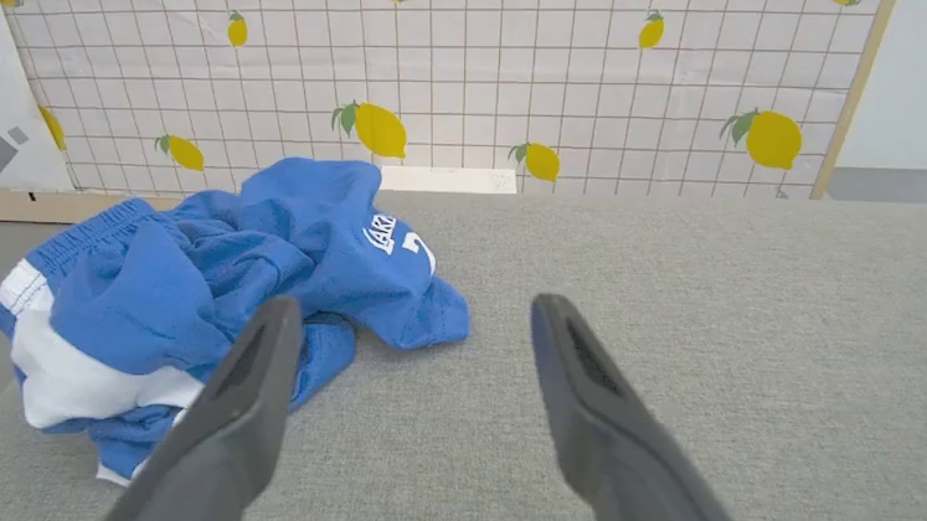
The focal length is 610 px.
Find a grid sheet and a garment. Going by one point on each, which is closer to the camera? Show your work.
Grid sheet: at (374, 4), depth ≈ 84.7 cm
Garment: at (130, 298), depth ≈ 24.1 cm
Comparison: 24.1 < 84.7
Answer: garment
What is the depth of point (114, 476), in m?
0.27
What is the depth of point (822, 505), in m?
0.23
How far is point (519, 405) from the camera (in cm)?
28.0
